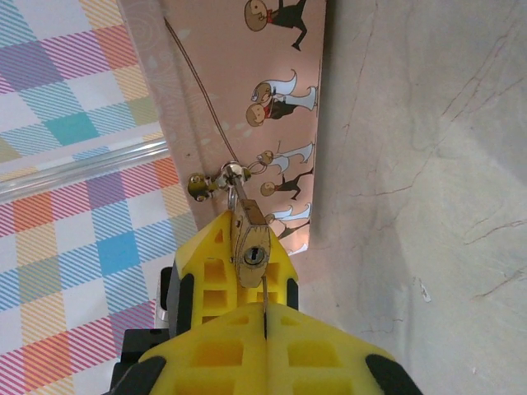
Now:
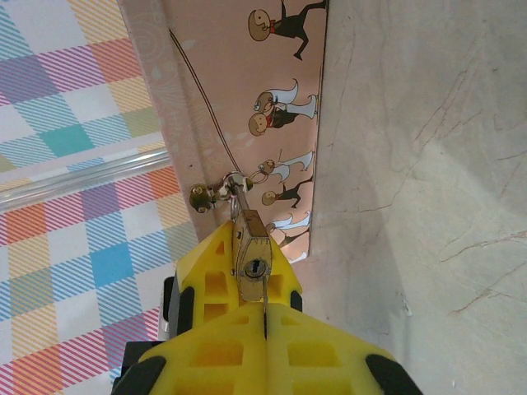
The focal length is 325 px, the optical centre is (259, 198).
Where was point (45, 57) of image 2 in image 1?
[49, 43]
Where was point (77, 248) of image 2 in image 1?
[84, 236]
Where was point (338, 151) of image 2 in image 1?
[355, 131]
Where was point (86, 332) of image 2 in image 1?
[94, 320]
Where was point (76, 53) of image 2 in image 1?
[81, 38]
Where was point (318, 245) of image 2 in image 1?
[328, 231]
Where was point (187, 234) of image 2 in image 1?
[192, 222]
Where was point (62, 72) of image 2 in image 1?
[67, 59]
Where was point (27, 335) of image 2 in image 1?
[36, 322]
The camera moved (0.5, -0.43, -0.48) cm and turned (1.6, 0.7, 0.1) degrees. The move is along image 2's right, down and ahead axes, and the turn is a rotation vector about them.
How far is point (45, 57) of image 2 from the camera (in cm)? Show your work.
Match in image 1: (49, 43)
Lens distortion: small
Corrected for the turn = (49, 43) rotated by (-1.6, -0.7, -0.1) degrees = (46, 53)
Disparity in y = 53 - 57 = -4 px, too small to triangulate
Estimated depth: about 55.6 cm
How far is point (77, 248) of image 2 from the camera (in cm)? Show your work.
Match in image 1: (84, 236)
Lens distortion: small
Corrected for the turn = (84, 236) rotated by (-1.6, -0.7, -0.1) degrees = (78, 246)
Disparity in y = 246 - 248 = -2 px, too small to triangulate
Estimated depth: about 75.5 cm
